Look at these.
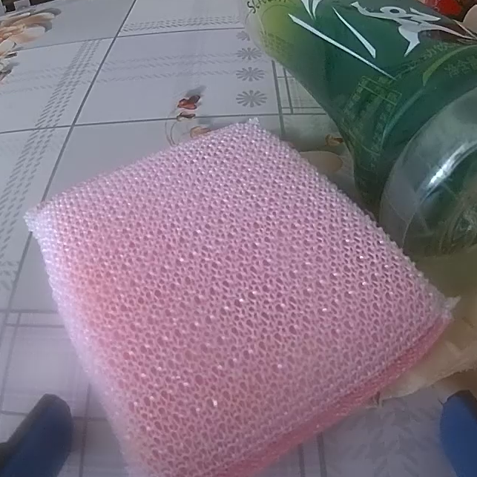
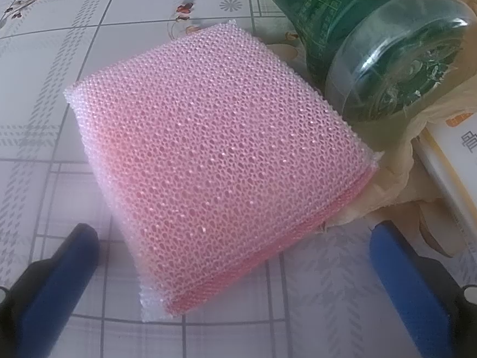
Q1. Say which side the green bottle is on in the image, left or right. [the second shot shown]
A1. right

